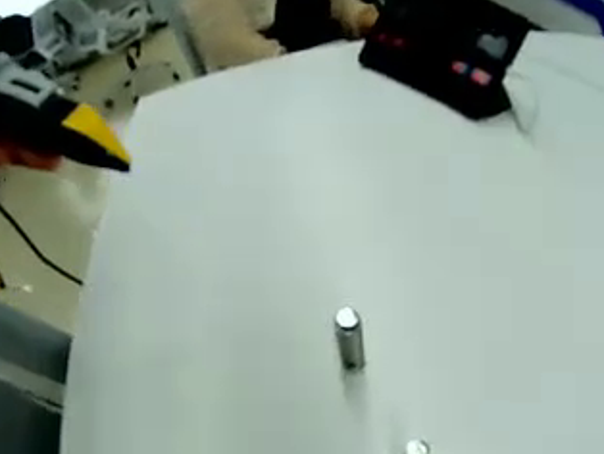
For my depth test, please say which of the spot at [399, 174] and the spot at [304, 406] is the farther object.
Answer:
The spot at [399, 174]
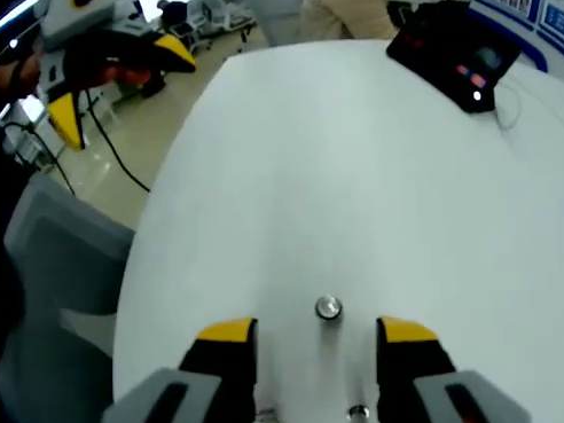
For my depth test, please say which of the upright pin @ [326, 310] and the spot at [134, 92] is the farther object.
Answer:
The spot at [134, 92]
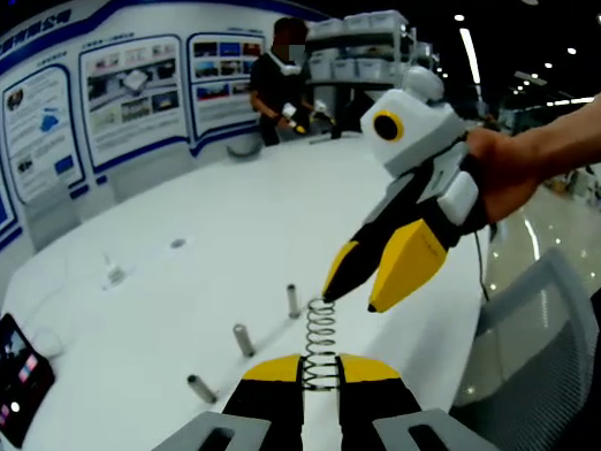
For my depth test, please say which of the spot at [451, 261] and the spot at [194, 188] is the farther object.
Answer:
The spot at [194, 188]
